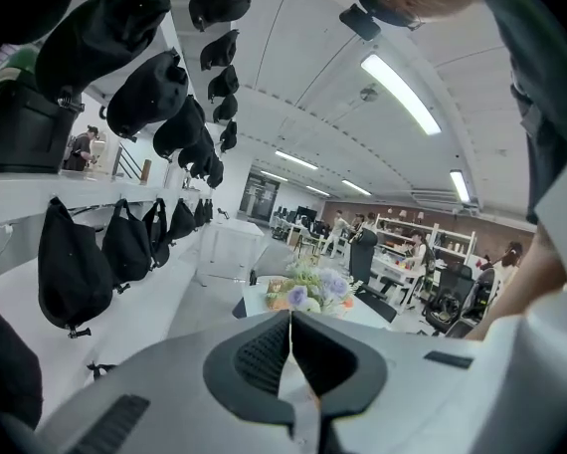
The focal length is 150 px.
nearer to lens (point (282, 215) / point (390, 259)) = point (390, 259)
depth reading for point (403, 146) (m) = 2.20
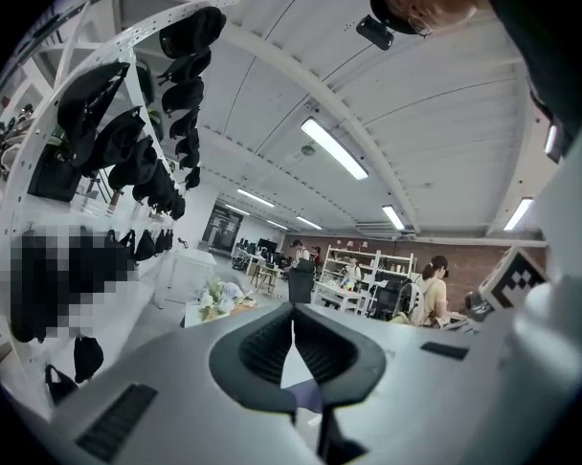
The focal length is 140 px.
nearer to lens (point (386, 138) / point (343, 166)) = point (386, 138)
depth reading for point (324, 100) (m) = 1.18
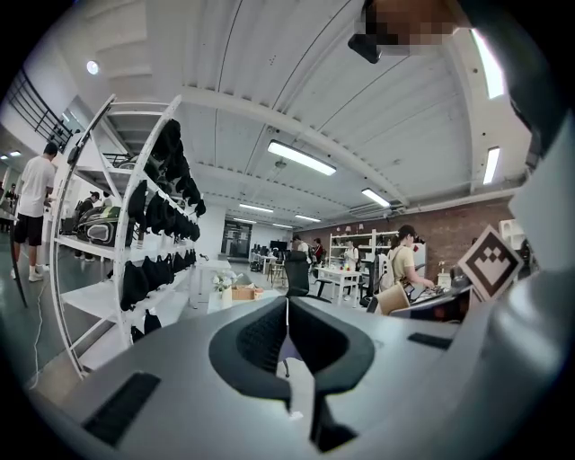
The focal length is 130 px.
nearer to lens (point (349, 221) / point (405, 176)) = point (405, 176)
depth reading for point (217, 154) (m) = 2.49
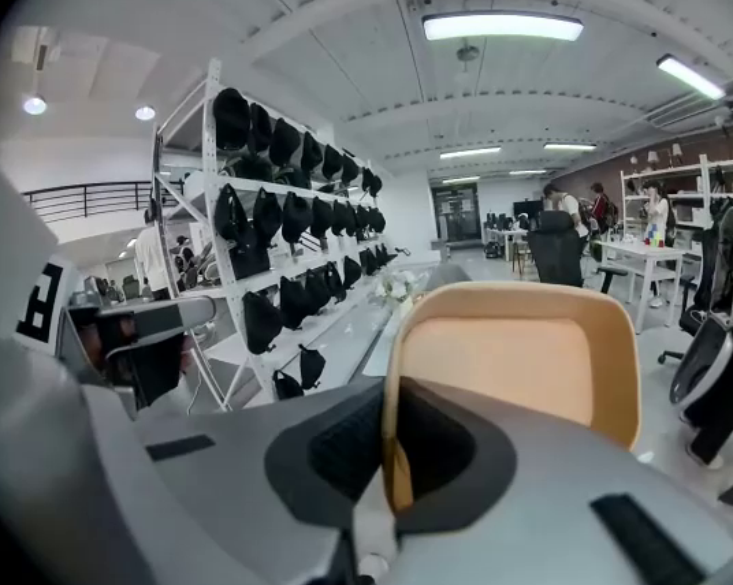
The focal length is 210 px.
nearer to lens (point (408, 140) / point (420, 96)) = point (420, 96)
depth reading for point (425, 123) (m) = 2.76
